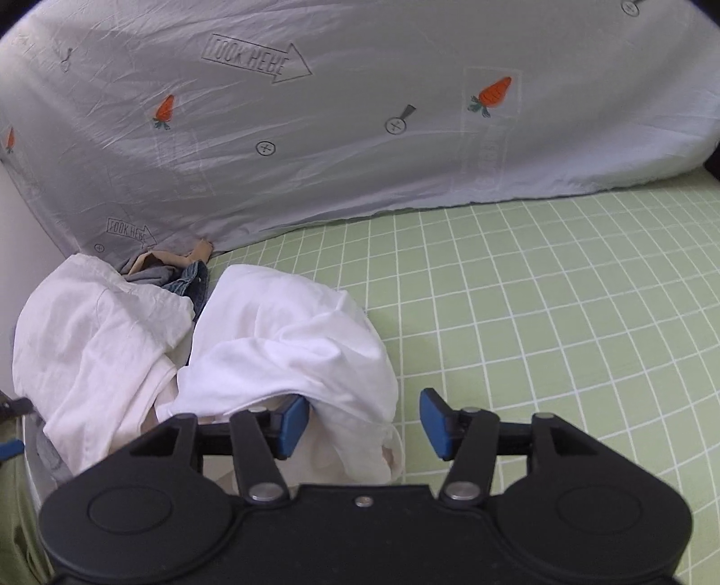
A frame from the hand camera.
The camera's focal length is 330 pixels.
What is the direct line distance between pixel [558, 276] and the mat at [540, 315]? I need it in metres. 0.061
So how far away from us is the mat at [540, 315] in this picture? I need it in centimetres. 29.8
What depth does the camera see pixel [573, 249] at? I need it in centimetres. 33.9
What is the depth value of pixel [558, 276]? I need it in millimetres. 322
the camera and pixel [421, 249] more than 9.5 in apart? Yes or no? yes
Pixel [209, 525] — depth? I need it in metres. 0.043
